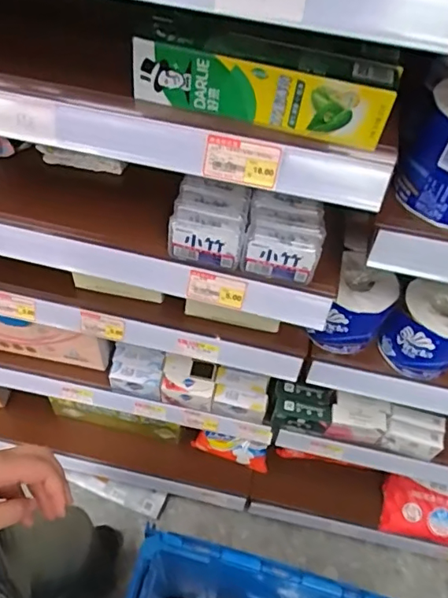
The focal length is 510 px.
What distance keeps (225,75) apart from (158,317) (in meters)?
0.395

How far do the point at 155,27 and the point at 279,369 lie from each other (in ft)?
1.561

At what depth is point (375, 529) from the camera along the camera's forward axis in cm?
120.8

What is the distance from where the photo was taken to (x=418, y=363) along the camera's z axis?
0.729 m

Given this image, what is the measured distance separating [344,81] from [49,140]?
278mm

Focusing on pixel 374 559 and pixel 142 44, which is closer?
pixel 142 44

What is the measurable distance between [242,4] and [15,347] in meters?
0.807

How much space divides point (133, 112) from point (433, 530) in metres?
1.142

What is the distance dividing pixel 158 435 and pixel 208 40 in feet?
3.189

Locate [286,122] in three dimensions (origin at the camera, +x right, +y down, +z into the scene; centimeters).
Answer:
(5.8, -16.4, 49.0)

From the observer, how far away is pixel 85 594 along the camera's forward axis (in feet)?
3.124

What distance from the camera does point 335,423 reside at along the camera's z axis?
0.938 m

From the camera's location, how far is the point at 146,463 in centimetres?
125.8

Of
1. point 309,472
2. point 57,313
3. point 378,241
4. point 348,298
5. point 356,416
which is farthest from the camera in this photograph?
point 309,472

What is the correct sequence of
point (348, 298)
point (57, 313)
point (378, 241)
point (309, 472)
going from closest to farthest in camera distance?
point (378, 241) → point (348, 298) → point (57, 313) → point (309, 472)

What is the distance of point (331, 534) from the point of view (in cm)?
125.9

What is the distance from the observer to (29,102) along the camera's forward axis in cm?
48.5

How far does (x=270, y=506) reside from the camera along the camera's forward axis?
1214 mm

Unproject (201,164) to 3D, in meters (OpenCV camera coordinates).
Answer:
(-0.022, -0.129, 0.497)

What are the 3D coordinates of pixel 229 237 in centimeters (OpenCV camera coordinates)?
(0.6, -6.9, 58.4)

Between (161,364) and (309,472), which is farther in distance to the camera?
(309,472)

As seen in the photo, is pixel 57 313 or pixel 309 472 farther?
pixel 309 472

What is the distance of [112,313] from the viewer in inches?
30.46
